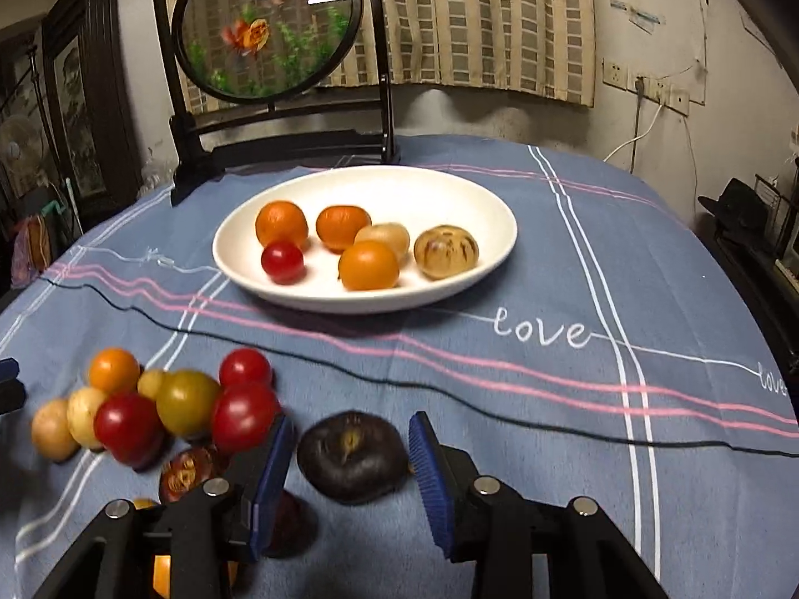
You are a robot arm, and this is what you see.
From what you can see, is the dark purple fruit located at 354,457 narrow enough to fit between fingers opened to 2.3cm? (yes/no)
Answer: No
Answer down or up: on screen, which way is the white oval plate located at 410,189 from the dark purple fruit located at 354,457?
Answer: Up
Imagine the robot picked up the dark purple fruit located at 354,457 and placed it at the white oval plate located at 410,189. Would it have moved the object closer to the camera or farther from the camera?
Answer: Farther
